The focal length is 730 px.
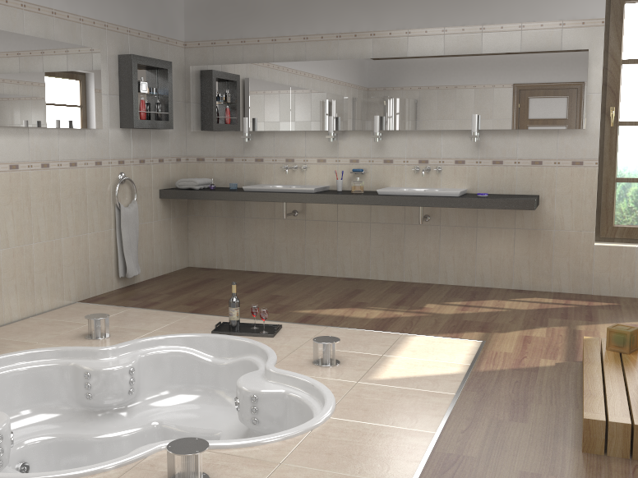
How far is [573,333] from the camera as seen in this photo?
4664mm

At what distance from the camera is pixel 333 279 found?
641cm

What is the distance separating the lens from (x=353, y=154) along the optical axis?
250 inches

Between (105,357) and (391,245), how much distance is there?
2.91 m

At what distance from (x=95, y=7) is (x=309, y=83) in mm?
1862

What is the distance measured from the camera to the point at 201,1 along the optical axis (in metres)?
6.65

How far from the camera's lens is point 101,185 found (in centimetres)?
568

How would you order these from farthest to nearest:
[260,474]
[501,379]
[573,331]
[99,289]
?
[99,289] → [573,331] → [501,379] → [260,474]

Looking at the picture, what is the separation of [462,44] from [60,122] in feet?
10.5

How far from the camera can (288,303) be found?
546cm

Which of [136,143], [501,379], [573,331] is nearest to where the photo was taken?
[501,379]

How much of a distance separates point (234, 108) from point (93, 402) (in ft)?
10.8

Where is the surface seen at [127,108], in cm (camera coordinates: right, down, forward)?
(-155, -106, 583)

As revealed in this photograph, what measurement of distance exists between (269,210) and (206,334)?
2359mm

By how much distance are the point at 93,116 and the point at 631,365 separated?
13.1 feet

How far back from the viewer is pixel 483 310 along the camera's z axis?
17.3 ft

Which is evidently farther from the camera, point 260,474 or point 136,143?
point 136,143

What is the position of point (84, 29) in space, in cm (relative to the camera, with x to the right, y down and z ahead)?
(-176, -156, 538)

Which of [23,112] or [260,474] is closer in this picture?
[260,474]

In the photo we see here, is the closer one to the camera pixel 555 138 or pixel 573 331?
pixel 573 331

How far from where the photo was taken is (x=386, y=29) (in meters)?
6.12

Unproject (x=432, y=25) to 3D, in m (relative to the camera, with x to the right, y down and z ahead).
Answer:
(0.93, -1.76, 5.98)

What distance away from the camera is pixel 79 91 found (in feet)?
17.2
